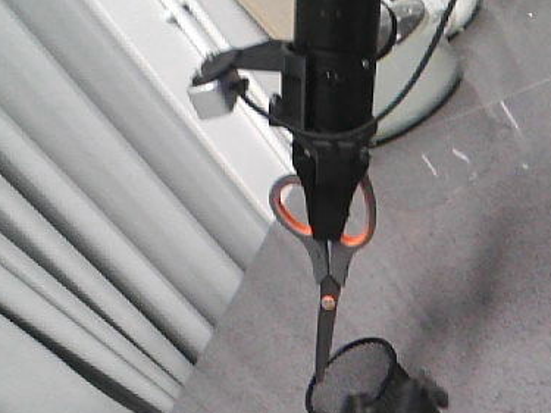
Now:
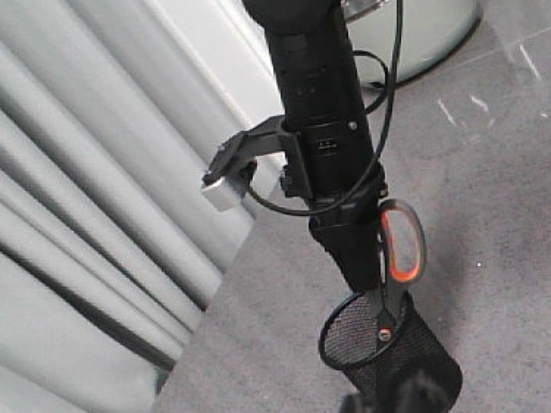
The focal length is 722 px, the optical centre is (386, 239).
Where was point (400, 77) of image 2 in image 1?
[385, 133]
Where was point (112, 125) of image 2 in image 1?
[107, 186]
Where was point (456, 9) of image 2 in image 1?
[437, 70]
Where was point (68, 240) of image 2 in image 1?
[63, 298]
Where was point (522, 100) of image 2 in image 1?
[501, 156]
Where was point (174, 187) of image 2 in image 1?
[167, 244]
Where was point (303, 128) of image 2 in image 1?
moved
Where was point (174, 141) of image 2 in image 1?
[167, 200]
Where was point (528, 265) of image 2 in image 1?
[508, 315]
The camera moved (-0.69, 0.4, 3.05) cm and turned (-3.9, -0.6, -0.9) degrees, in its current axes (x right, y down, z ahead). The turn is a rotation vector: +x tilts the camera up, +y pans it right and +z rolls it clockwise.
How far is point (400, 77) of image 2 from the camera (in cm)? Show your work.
Match in image 1: (385, 133)
Lens distortion: small
Corrected for the turn = (385, 133) rotated by (3.9, 0.6, 0.9) degrees = (395, 82)
Shift in x = 395 − 400 = -5 px, too small to triangulate
Estimated depth ≈ 114.2 cm
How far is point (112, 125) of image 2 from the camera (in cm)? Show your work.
Match in image 1: (107, 186)
Lens distortion: small
Corrected for the turn = (107, 186) rotated by (3.9, 0.6, 0.9) degrees = (115, 132)
Shift in y = 132 − 125 = 7 px, too small to triangulate
Estimated depth ≈ 93.8 cm
